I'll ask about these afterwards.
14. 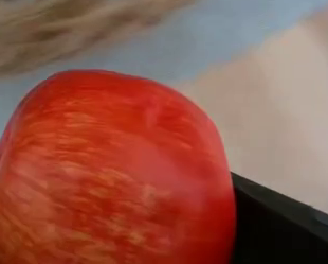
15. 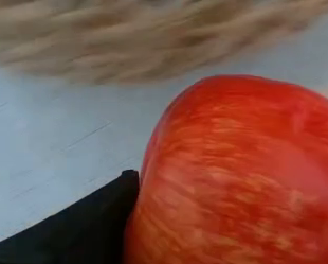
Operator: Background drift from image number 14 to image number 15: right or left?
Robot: right
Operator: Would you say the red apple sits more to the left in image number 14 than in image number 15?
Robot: yes
